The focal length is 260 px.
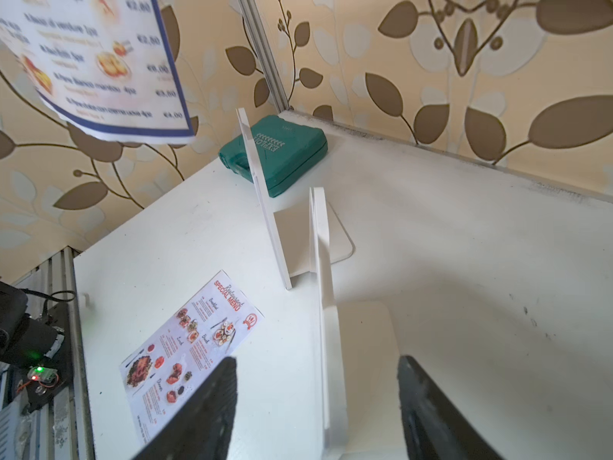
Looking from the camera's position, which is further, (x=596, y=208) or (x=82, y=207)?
(x=82, y=207)

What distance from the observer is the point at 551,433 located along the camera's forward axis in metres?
0.23

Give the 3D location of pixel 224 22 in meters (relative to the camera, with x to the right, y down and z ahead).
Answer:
(-0.224, -0.529, 0.702)

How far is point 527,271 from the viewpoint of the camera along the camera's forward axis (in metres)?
0.33

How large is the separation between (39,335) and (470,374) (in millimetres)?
654

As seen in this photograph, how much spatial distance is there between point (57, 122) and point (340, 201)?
66.5 centimetres

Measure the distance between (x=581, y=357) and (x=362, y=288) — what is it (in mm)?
240

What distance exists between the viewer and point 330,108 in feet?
2.40

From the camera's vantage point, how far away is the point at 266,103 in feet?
2.88

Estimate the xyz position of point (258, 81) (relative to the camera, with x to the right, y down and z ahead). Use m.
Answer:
(-0.153, -0.448, 0.829)

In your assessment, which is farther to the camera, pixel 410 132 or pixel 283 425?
pixel 410 132

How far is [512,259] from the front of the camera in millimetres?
341

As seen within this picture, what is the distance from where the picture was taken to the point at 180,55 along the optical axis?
0.68 meters

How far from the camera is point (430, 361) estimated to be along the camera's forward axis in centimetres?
29.9

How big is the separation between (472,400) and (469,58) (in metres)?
0.46

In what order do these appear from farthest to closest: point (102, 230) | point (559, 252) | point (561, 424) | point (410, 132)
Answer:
1. point (102, 230)
2. point (410, 132)
3. point (559, 252)
4. point (561, 424)

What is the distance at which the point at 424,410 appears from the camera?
0.07 meters
